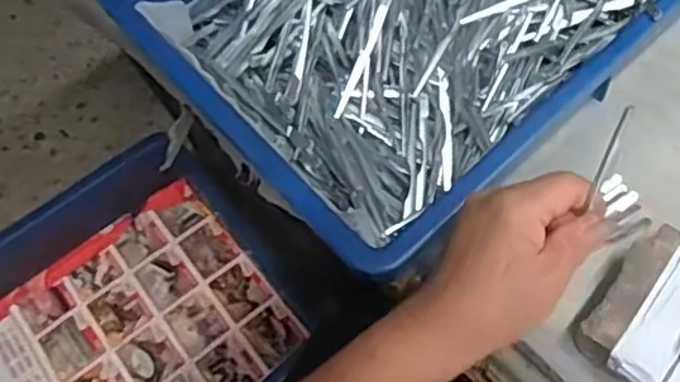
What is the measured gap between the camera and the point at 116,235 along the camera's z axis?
31.58 inches

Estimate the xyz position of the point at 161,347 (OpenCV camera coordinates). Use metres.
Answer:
(-0.157, 0.141, 0.748)

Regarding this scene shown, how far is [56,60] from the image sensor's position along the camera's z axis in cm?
122.5

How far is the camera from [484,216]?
1.104 feet

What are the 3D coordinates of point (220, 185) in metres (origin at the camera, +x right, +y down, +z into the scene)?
(-0.117, -0.010, 0.800)

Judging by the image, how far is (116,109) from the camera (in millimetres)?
1182

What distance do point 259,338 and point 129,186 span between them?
0.204 m

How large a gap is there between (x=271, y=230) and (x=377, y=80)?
31.6 centimetres

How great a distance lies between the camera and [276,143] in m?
0.469

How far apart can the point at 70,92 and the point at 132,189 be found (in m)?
0.482

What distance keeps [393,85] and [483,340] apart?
0.215 metres

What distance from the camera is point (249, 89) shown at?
1.650ft

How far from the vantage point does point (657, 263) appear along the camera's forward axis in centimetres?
40.2

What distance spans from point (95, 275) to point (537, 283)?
21.88 inches

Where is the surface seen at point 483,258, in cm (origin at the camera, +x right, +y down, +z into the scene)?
(6.7, 3.1, 32.9)

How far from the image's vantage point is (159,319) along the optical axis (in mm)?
758

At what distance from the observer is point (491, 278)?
0.327 meters
